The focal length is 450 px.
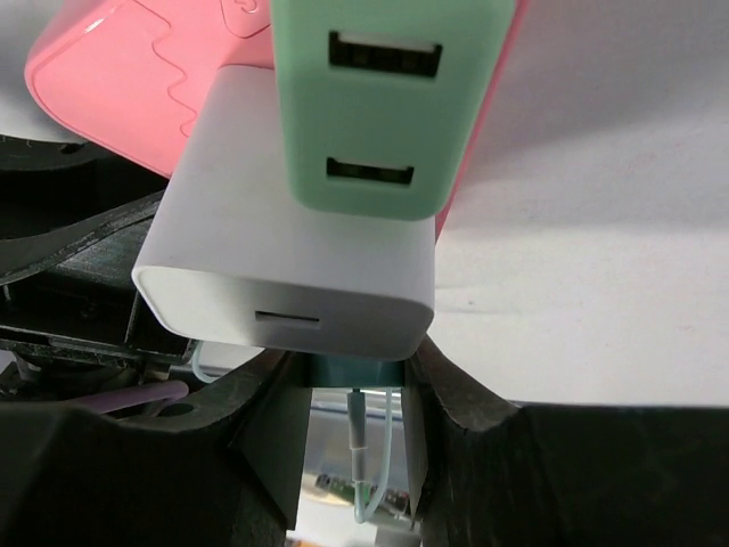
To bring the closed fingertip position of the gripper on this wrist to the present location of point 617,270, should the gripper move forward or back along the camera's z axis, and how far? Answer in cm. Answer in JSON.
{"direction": "forward", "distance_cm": 3.9}

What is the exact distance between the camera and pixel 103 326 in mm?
166

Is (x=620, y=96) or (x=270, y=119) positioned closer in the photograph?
(x=270, y=119)

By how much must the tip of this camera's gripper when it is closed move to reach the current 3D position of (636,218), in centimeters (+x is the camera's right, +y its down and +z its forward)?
(10.1, -3.8, 1.3)

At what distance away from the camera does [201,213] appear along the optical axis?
82mm

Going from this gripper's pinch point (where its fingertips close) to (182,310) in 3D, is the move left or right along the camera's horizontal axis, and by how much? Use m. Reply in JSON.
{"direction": "left", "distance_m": 0.033}

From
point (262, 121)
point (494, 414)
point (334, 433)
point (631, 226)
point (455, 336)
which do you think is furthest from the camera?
point (334, 433)

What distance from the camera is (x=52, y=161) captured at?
172 mm

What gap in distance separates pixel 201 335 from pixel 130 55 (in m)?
0.067

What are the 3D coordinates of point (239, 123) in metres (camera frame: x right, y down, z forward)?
(-0.028, -0.031, 0.093)

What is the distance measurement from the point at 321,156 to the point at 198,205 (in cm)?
2.9

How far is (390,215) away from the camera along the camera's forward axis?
0.079 m

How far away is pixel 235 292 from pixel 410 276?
0.032 metres

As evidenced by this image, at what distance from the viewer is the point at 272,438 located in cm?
9.5

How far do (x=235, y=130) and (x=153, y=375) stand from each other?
133 millimetres

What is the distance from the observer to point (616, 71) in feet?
0.400

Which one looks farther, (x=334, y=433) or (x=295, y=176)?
(x=334, y=433)

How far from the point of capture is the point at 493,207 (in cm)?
17.6

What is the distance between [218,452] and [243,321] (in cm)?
3.1

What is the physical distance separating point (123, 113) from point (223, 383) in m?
0.077

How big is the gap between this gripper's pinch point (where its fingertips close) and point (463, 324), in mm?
123

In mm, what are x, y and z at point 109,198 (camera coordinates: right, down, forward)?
(-106, -29, 178)

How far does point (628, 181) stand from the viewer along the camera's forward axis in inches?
5.93

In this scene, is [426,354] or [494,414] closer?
[494,414]

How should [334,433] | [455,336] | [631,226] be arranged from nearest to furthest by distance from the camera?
[631,226] < [455,336] < [334,433]

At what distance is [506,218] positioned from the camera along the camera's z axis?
0.587 ft

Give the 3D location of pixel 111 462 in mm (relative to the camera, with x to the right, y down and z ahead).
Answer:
(-26, 19, 44)
